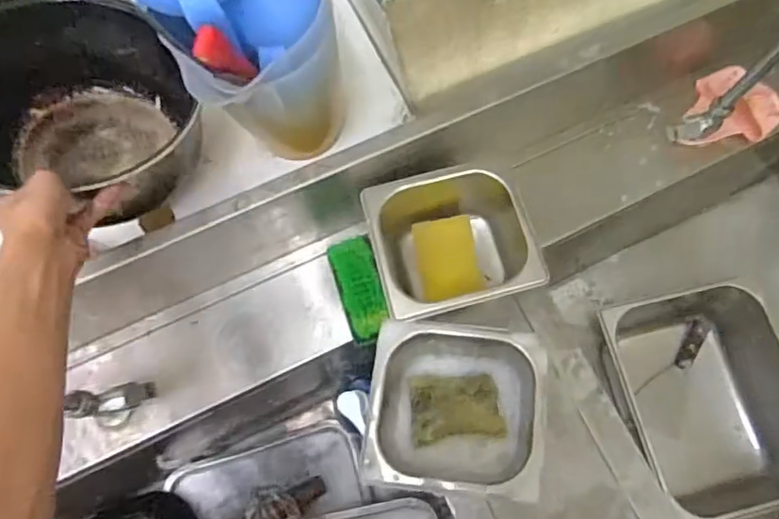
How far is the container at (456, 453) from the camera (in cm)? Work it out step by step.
Edges: (368, 416), (546, 417)
True size ≈ 18.7 cm
Size in the image = sqrt((546 - 368)^2 + (417 - 416)^2) = 178 px
Focal length ≈ 560 px
Depth = focal length * true size / size in the image = 560 * 18.7 / 178 = 58.8 cm
